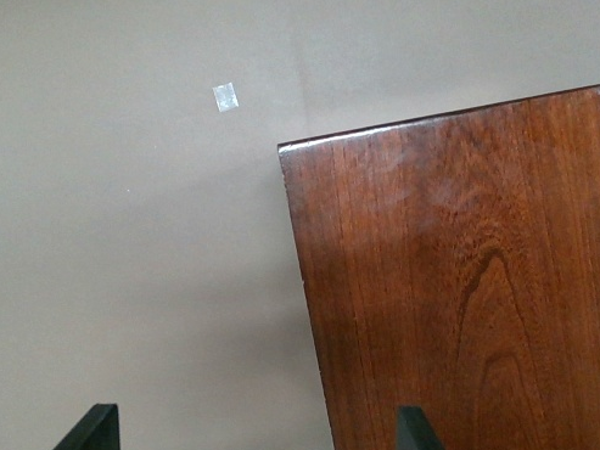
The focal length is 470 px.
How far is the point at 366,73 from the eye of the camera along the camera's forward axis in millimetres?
567

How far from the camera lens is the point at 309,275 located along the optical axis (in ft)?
1.26

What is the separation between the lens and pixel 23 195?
0.58 meters

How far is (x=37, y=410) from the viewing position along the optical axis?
61.7 cm

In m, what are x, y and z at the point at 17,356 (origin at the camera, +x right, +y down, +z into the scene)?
(-0.375, 0.175, 0.608)

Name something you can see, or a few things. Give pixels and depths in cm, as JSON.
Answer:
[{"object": "dark reddish-brown wooden box", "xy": [461, 308], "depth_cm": 38.9}]

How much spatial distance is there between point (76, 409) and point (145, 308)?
17.4 cm

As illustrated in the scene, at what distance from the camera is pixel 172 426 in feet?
2.04

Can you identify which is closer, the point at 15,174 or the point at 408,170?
the point at 408,170

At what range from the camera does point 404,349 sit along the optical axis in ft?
1.29

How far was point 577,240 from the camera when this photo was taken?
38.3cm

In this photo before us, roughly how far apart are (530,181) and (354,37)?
0.29m

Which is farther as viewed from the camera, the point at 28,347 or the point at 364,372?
the point at 28,347

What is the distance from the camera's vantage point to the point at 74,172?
22.76 inches

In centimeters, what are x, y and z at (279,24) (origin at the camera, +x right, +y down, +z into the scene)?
(-2.5, -23.5, 55.9)

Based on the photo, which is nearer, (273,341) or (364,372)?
(364,372)

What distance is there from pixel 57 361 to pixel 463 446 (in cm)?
50.6

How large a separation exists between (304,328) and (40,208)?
0.37m
